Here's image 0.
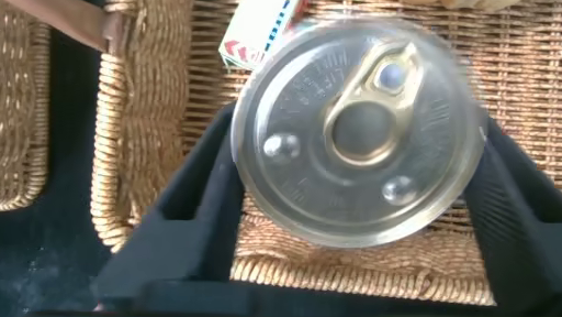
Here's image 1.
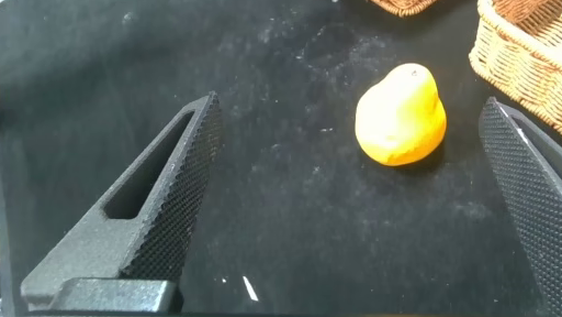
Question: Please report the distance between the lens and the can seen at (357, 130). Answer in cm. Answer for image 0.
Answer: Roughly 9.3 centimeters from the viewpoint.

